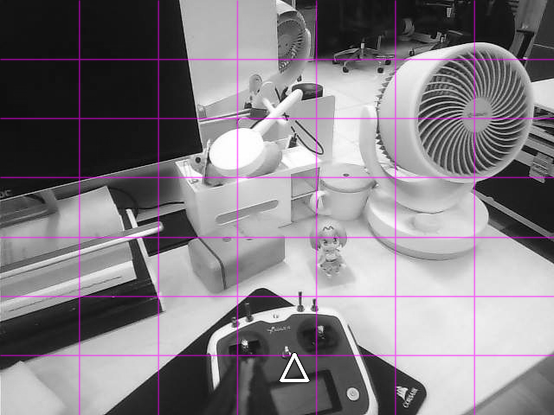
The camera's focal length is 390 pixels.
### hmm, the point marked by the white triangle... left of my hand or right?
right

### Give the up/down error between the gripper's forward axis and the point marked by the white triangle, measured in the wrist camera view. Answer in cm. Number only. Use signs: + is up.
-28.6

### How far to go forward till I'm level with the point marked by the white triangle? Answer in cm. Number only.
23.1

